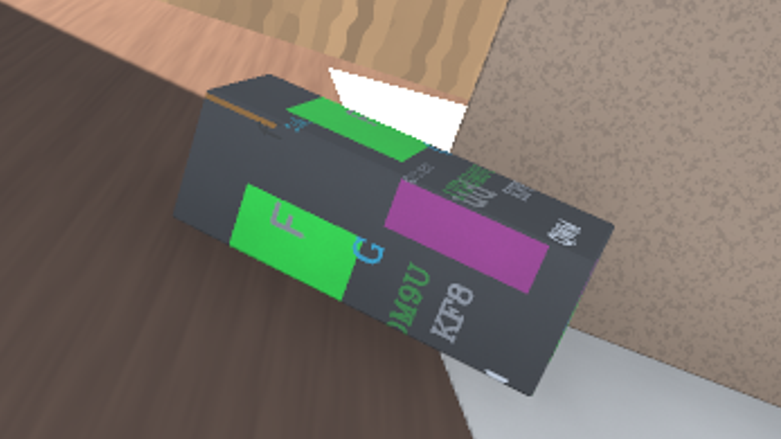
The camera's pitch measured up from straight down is 69 degrees.
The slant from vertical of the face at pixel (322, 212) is 0 degrees.
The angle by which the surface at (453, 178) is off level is 0 degrees.
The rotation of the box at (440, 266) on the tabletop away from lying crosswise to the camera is 21 degrees.
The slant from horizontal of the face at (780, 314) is 90 degrees.
